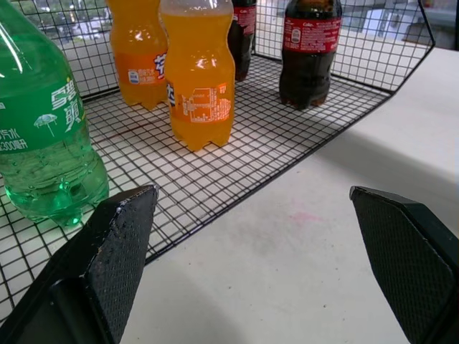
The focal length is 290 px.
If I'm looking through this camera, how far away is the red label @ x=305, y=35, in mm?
That's 292 mm.

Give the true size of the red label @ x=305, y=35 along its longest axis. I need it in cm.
It comes to about 5.6 cm.

